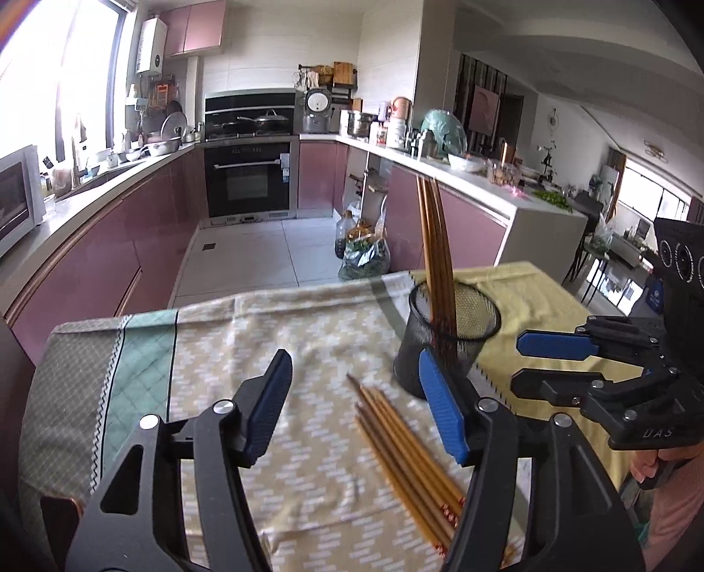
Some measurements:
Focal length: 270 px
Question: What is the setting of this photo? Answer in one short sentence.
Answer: It is a home kitchen with pink cabinets, seen from a table covered with a patterned cloth.

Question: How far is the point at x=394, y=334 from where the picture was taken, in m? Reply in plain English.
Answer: Roughly 0.33 meters from the viewpoint.

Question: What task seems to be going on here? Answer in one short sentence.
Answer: Chopsticks seem to be being moved between the table and a black mesh holder.

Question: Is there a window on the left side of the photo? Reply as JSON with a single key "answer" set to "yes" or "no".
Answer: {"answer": "yes"}

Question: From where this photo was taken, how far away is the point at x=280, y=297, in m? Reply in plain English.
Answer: 0.35 meters.

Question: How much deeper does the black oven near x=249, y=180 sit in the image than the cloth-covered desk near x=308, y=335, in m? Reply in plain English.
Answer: The black oven near x=249, y=180 sits 1.81 meters further back.

